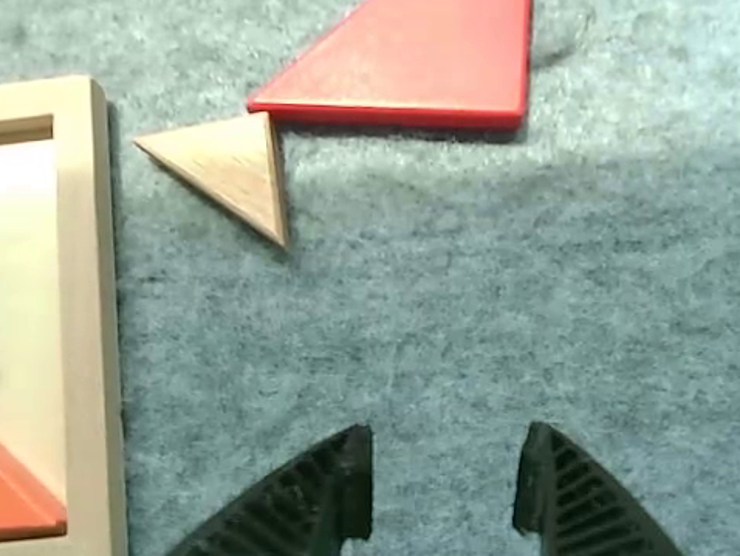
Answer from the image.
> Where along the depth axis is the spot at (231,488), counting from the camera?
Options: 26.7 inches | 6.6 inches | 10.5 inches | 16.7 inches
6.6 inches
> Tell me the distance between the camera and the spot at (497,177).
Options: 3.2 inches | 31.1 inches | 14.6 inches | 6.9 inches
6.9 inches
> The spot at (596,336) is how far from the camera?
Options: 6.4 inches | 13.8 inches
6.4 inches
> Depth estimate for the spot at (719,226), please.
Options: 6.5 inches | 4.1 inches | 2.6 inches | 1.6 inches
6.5 inches
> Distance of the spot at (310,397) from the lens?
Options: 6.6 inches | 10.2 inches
6.6 inches
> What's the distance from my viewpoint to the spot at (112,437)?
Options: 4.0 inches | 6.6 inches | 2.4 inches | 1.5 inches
6.6 inches
